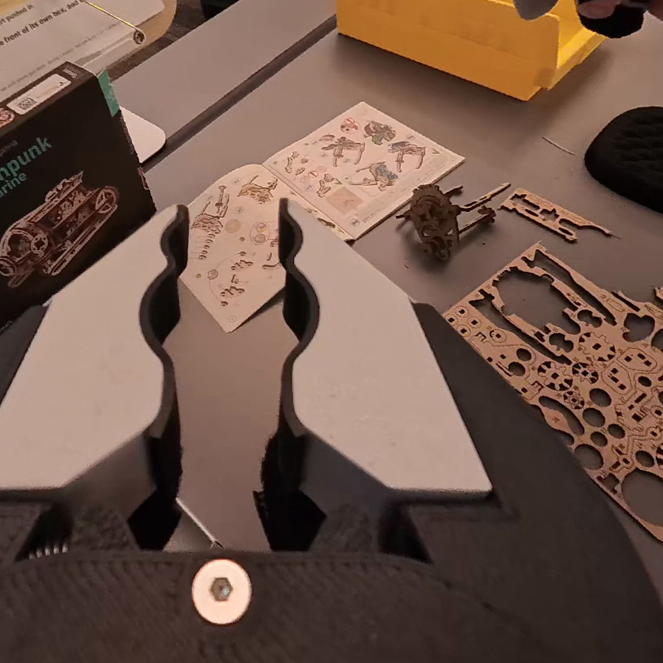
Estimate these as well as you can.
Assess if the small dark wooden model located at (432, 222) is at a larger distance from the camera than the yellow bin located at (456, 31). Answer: No.
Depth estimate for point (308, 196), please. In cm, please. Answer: 47.9 cm.
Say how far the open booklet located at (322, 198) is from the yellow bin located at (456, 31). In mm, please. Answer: 249 mm.
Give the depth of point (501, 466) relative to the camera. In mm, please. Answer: 76 mm.
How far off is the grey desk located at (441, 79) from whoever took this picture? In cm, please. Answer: 57.7 cm.
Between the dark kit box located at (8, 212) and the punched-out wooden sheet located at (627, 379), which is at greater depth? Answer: The punched-out wooden sheet.
